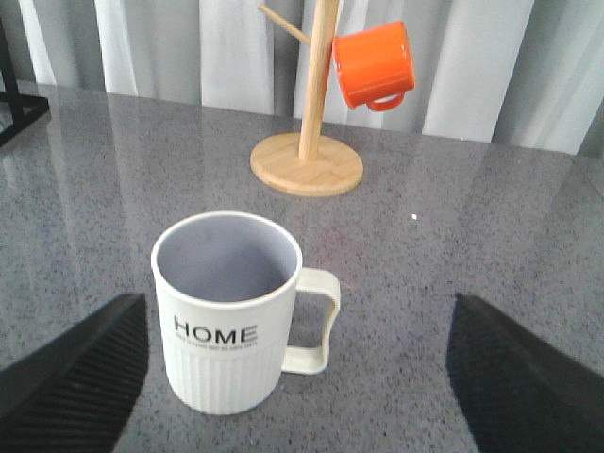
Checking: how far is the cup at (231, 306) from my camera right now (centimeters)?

about 22.7 cm

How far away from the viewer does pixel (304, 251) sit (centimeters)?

about 41.6 cm

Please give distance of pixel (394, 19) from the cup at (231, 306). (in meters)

about 0.471 m

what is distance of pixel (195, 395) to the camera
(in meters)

about 0.273 m

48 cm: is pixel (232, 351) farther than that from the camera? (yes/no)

no

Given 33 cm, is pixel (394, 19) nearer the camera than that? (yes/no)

no

